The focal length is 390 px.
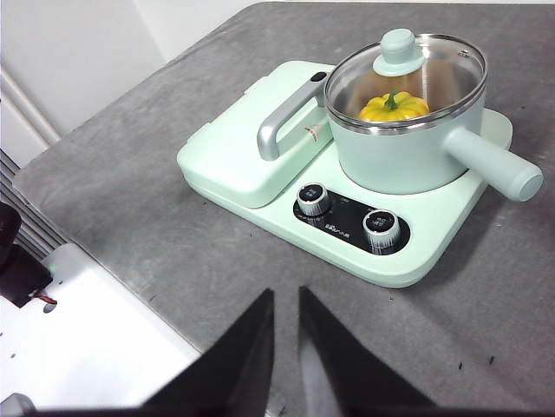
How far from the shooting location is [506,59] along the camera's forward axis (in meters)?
0.602

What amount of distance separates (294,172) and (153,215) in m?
0.247

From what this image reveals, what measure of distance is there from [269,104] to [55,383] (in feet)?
1.379

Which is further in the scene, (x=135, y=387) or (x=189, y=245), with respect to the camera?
(x=189, y=245)

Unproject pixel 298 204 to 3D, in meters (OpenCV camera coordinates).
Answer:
(0.016, -0.003, 0.426)

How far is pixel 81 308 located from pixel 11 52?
3.775 feet

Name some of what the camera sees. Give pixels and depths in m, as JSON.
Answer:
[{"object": "pumpkin", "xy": [395, 107], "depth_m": 0.424}, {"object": "steamer", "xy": [408, 161], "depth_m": 0.373}]

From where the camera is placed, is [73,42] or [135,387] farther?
[73,42]

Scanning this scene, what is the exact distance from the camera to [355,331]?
0.381 m

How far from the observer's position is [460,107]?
0.345 meters

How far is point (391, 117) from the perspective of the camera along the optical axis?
16.29 inches

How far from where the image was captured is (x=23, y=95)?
1310 mm

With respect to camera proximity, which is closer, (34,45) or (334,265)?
(334,265)

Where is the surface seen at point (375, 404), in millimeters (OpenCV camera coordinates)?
(15, 33, 66)

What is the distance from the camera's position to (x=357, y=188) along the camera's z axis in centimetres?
43.4

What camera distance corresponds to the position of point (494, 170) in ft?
1.051

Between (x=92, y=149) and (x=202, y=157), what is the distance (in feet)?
1.293

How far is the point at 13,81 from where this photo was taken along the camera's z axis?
1.278 meters
